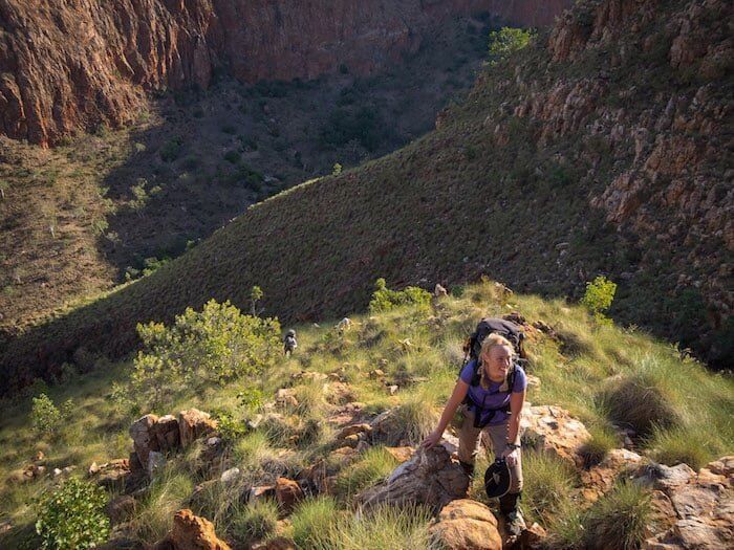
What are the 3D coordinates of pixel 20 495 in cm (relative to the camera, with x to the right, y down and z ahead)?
(-612, 389, 806)

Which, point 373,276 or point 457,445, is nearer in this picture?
point 457,445

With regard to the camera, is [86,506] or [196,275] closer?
[86,506]

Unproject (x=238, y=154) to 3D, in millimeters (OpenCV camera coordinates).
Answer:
(-11704, -10987, 41625)

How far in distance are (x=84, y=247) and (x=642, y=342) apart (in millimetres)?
32226

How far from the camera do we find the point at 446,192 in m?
18.0

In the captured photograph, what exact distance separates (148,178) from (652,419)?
127 feet

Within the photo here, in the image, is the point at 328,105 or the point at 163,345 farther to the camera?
the point at 328,105

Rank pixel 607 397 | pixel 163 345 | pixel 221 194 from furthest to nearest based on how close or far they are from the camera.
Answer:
pixel 221 194
pixel 163 345
pixel 607 397

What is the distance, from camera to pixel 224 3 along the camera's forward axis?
1972 inches

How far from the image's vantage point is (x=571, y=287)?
11578mm

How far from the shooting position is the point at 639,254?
36.8 feet

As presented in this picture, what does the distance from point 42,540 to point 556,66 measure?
19.8 m

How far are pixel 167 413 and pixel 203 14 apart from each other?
51228mm

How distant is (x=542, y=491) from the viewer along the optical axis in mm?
3420

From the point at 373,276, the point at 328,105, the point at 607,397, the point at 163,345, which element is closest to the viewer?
the point at 607,397

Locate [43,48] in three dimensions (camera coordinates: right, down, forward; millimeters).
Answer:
(-24473, -17135, 34562)

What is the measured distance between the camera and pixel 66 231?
1197 inches

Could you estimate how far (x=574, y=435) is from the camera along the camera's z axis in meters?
4.07

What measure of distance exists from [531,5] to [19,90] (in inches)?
2064

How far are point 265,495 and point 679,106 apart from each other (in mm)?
14027

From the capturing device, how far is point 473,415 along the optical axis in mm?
3543

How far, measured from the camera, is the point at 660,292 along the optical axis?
1002 cm
